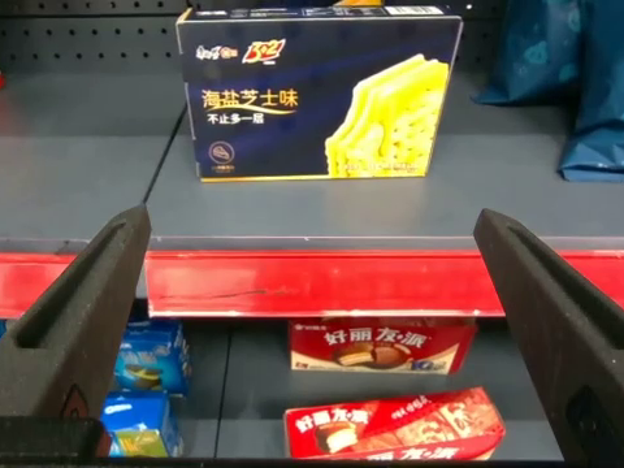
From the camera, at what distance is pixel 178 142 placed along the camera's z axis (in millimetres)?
354

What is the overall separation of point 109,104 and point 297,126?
0.23 metres

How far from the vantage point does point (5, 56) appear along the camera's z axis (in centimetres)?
47.7

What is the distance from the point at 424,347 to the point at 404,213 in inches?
15.63

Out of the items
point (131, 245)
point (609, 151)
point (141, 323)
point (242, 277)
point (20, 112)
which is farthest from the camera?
point (141, 323)

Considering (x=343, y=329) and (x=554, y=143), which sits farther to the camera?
(x=343, y=329)

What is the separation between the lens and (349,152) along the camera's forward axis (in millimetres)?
301

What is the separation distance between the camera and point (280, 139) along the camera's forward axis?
0.29 meters

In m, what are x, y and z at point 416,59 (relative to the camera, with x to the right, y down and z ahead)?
(0.064, -0.108, 0.265)

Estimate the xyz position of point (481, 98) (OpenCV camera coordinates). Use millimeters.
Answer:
(165, -133, 424)

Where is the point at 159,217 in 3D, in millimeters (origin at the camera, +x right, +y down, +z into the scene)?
(-100, -11, 273)

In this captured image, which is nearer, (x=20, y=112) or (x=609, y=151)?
(x=609, y=151)

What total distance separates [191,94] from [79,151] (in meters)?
0.14

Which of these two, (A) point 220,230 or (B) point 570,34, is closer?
(A) point 220,230

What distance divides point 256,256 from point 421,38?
0.16m

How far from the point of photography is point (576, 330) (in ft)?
0.28

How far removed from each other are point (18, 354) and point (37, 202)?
0.851ft

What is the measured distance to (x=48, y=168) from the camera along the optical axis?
0.32 m

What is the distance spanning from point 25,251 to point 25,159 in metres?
0.11

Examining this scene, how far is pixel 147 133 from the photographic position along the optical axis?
366 millimetres

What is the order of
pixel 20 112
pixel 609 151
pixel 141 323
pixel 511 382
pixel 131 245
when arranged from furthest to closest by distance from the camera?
1. pixel 511 382
2. pixel 141 323
3. pixel 20 112
4. pixel 609 151
5. pixel 131 245

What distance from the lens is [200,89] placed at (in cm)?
26.4

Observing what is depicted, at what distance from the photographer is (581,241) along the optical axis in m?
0.27
